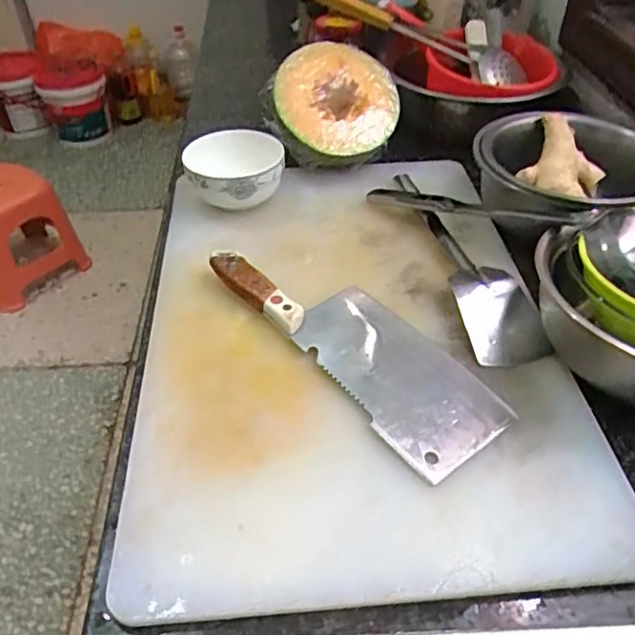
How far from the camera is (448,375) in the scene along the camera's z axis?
1.628 feet

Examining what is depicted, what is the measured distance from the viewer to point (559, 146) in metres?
0.680

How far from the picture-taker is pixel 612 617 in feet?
1.217

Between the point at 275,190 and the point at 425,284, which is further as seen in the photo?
the point at 275,190

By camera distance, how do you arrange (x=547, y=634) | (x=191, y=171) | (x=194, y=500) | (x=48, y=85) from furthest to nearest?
1. (x=48, y=85)
2. (x=191, y=171)
3. (x=194, y=500)
4. (x=547, y=634)

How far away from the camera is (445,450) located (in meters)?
0.445

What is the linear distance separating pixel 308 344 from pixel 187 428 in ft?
0.405

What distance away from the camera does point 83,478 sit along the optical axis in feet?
4.303

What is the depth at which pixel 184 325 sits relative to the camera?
54.7 centimetres

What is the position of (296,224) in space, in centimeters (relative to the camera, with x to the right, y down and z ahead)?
(-2.4, -10.3, 66.2)

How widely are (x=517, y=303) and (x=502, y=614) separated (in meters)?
0.282

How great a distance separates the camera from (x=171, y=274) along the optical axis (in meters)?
0.607

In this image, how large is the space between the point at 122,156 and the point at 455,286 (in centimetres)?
217.6

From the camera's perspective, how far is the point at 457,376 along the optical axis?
1.632 feet

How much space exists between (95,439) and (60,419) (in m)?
0.142

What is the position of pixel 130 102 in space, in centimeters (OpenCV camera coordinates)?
(-77.8, -89.3, 247.5)

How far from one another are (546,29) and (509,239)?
63.4cm

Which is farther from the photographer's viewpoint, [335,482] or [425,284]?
[425,284]

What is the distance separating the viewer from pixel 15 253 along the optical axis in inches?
71.83

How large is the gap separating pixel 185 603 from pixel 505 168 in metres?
0.562

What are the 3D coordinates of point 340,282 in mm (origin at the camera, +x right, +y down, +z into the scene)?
(23, -35, 592)

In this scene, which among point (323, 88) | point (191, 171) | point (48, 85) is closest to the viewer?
point (191, 171)

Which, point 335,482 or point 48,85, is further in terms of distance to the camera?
point 48,85
